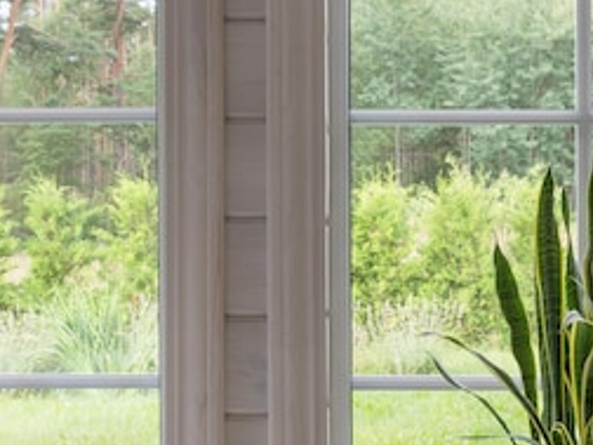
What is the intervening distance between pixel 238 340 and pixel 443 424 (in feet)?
1.66

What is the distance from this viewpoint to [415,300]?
263 cm

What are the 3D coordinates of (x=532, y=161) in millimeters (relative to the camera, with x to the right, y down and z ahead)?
(481, -124, 2649)

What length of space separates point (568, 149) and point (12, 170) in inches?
44.6

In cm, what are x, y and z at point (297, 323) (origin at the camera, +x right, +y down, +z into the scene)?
(0, 18, 232)

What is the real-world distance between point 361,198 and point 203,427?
0.60 m

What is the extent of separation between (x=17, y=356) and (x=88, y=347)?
0.48 ft

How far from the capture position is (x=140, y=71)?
2676 mm

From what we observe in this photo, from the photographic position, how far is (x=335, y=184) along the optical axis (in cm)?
262

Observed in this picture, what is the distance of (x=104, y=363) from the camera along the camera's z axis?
2649 millimetres

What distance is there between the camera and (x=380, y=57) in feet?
8.74

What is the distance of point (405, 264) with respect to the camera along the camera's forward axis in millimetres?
2637

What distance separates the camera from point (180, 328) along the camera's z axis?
2.34 meters

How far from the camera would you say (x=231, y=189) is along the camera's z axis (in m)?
2.39

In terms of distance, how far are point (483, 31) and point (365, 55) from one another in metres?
0.24

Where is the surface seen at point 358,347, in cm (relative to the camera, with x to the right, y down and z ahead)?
(13, 25, 263)

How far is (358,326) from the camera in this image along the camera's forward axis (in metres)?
2.63

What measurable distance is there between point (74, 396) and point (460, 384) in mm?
783
